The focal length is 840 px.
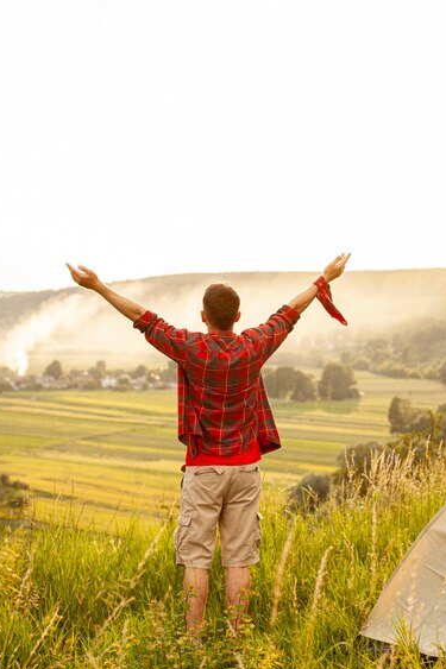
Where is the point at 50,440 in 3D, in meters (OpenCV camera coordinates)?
(-15.06, 9.24, 73.24)

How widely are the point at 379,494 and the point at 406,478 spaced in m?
0.48

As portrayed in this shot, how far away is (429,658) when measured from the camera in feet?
13.2

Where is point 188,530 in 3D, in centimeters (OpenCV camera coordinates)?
(-18, 102, 435)

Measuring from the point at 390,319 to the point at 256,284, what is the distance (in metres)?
12.2

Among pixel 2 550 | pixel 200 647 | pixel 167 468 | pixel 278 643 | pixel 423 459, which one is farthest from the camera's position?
pixel 167 468

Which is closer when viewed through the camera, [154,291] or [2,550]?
[2,550]

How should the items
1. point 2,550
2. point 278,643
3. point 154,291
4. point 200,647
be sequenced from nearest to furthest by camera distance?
point 200,647, point 278,643, point 2,550, point 154,291

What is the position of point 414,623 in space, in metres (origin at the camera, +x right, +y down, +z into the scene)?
(0.94, 1.42, 4.14)

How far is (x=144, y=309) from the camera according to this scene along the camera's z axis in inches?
179

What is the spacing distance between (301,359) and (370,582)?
69.2 metres

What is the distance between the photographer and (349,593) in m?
4.81

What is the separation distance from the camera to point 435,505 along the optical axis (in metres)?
6.16

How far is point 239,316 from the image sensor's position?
4495 millimetres

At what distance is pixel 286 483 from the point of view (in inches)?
256

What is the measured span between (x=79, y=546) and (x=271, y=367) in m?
64.6

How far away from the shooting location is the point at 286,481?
6.62m

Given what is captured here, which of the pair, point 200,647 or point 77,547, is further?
point 77,547

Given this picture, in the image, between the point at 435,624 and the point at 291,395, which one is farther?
the point at 291,395

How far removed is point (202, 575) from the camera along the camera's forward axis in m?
4.36

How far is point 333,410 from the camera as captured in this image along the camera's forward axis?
64159 millimetres

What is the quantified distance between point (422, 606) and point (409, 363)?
210 ft

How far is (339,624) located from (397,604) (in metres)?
0.40
